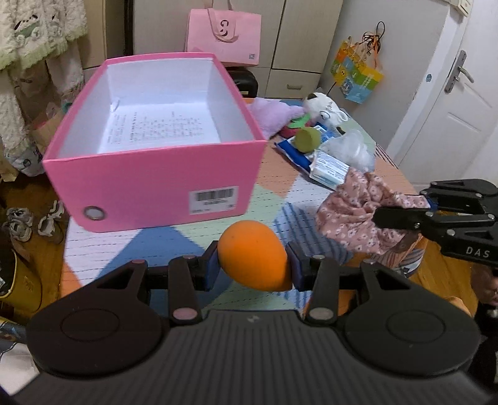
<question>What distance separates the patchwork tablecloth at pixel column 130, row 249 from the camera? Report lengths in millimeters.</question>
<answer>217 mm</answer>
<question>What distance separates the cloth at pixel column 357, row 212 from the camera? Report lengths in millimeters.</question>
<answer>196 mm</answer>
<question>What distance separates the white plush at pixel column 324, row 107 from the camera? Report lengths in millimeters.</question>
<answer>396 mm</answer>
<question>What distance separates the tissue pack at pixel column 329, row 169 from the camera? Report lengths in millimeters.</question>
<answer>316 mm</answer>
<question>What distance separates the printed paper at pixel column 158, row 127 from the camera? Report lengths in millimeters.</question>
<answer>356 mm</answer>
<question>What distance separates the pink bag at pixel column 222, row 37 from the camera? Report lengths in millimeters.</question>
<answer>808 mm</answer>
